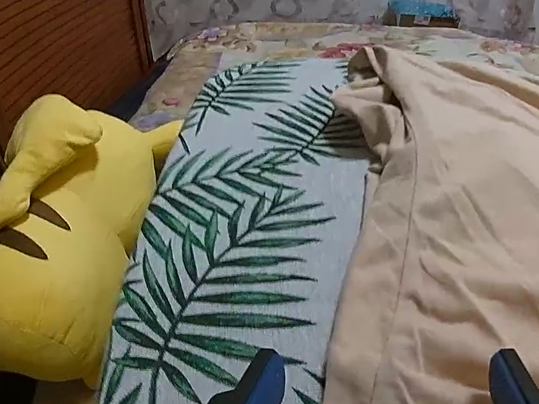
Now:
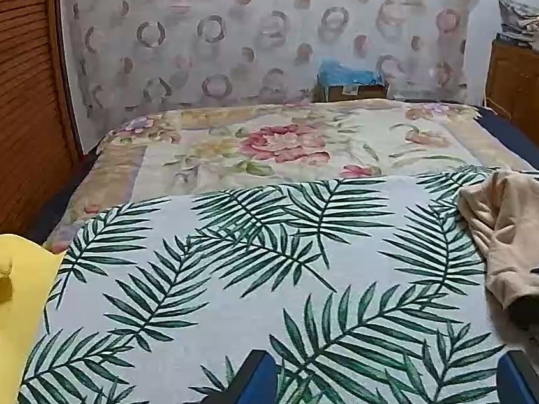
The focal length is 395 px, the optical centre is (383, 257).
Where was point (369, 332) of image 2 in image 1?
hidden
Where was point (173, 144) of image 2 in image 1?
[248, 53]
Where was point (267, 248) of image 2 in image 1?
hidden
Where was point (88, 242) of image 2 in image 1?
[225, 86]
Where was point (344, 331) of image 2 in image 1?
hidden
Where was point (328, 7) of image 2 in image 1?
out of view
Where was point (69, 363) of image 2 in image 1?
[220, 175]
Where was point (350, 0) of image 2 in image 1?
out of view
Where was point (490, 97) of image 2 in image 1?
out of view
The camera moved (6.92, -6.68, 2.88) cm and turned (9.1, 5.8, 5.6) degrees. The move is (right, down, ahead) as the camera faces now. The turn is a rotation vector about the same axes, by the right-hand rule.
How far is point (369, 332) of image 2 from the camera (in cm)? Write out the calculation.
Same point in image 1: hidden, so can't triangulate
Depth: about 22.3 cm
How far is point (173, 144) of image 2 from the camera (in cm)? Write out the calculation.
Same point in image 1: (248, 53)
Lens distortion: too large to triangulate
Depth: about 101.7 cm
